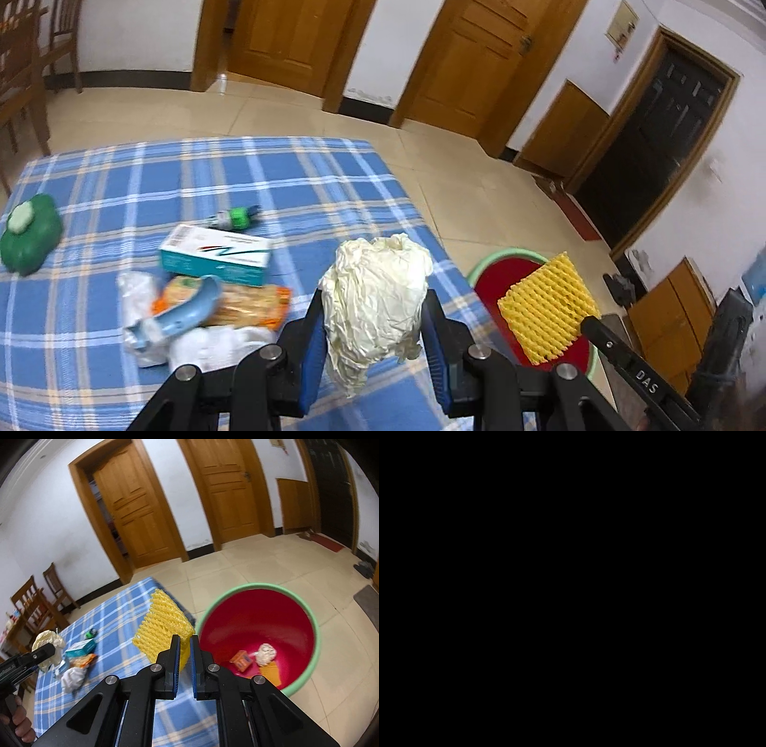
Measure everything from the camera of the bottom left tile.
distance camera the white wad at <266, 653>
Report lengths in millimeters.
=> 369 millimeters.
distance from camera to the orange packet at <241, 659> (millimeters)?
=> 381 millimeters.
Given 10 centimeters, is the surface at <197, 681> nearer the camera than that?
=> Yep.
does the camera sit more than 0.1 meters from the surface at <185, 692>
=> Yep.
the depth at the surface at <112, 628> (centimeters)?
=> 32.6 centimeters.
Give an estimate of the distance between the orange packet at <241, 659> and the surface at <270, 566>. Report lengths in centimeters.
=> 119.1 centimeters.
